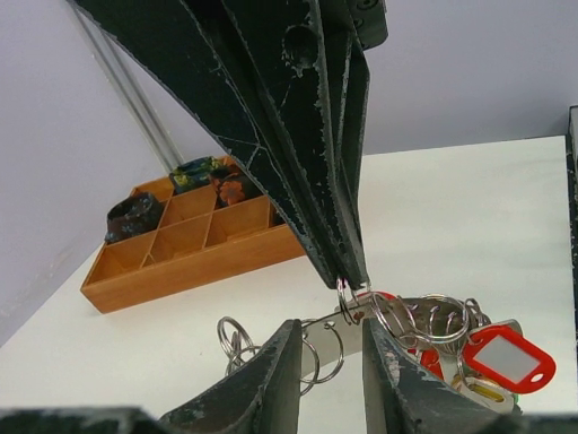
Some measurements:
How far is the red-tagged key @ (497, 353) from the end effector fingertips? Round it. Spell it out.
Answer: seven centimetres
